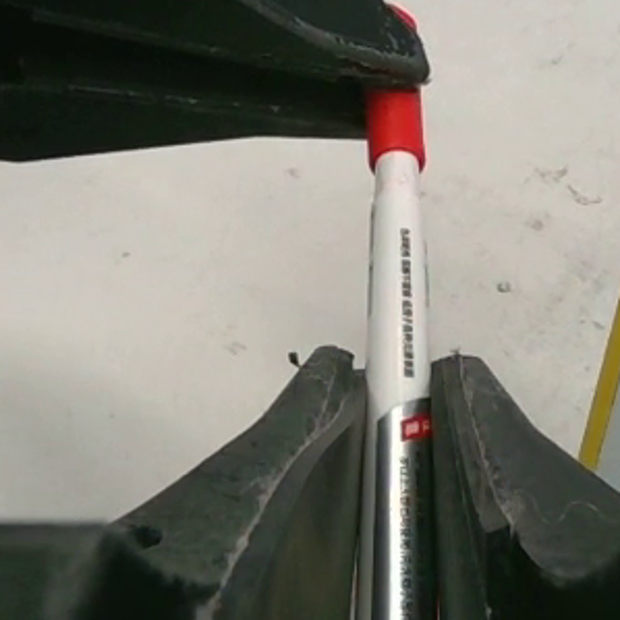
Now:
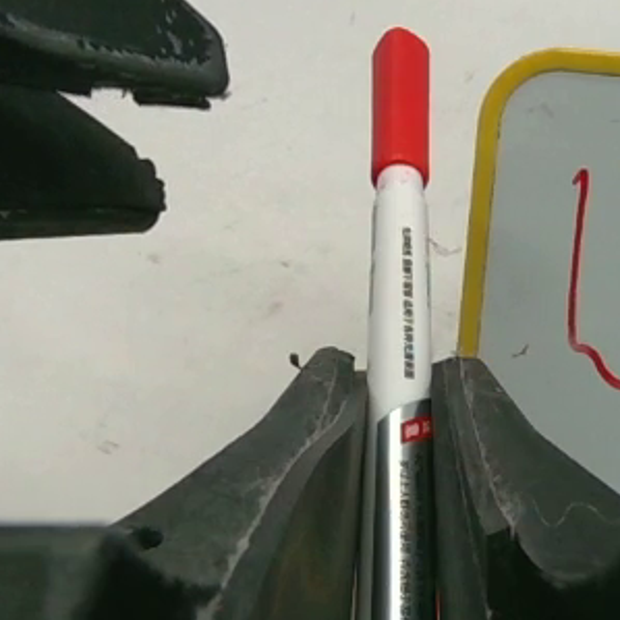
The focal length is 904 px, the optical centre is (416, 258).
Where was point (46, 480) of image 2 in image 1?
[175, 371]
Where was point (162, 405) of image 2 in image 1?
[291, 315]
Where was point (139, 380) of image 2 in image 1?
[271, 288]
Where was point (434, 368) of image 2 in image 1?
on the gripper
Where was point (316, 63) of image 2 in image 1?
out of view
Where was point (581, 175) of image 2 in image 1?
out of view
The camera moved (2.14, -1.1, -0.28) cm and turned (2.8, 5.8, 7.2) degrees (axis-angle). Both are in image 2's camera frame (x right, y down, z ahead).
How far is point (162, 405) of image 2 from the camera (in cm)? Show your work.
In image 1: (291, 315)
Lens distortion: small
Corrected for the turn = (291, 315) rotated by (-2.8, -5.8, -7.2) degrees = (207, 382)
Shift in x = 207 − 162 = 45 px
Pixels from centre = 207 − 416 = -209 px
Depth = (focal length × move right − pixels from centre × move ahead) / shift = (904 × 2.14 − (-209) × (-0.28)) / 45 = (1934.56 − 58.52) / 45 = 1876.04 / 45 = 41.7 cm
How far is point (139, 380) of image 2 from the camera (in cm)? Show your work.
In image 1: (271, 288)
Lens distortion: small
Corrected for the turn = (271, 288) rotated by (-2.8, -5.8, -7.2) degrees = (183, 358)
Shift in x = 183 − 139 = 44 px
Pixels from centre = 183 − 416 = -233 px
Depth = (focal length × move right − pixels from centre × move ahead) / shift = (904 × 2.14 − (-233) × (-0.28)) / 44 = (1934.56 − 65.24) / 44 = 1869.32 / 44 = 42.5 cm
